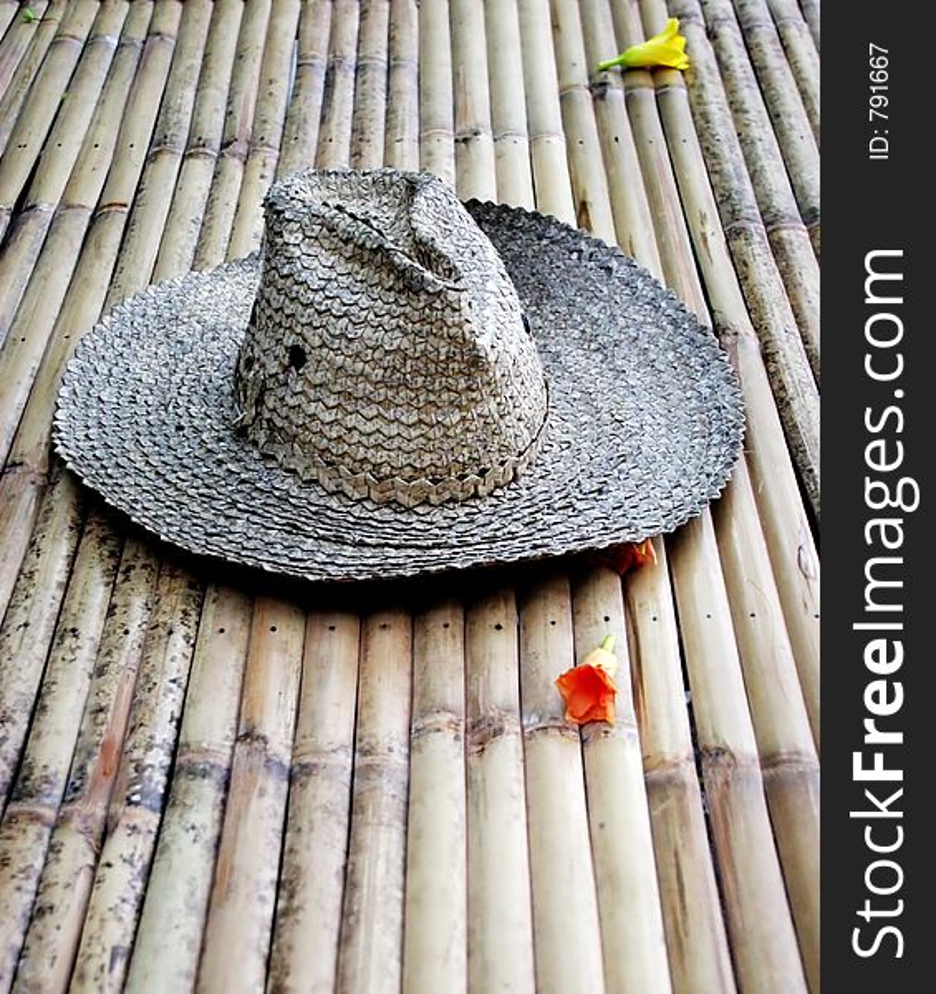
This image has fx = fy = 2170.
- Does the width of the hat crown exceed 80 mm?
(A) No (B) Yes
- B
- Quick question, how long is the woven straw hat brim?
(A) 378 mm (B) 220 mm
- A
- Give me the range from the camera to the woven straw hat brim.
(A) 1141 mm (B) 2622 mm (C) 753 mm (D) 1730 mm
- A
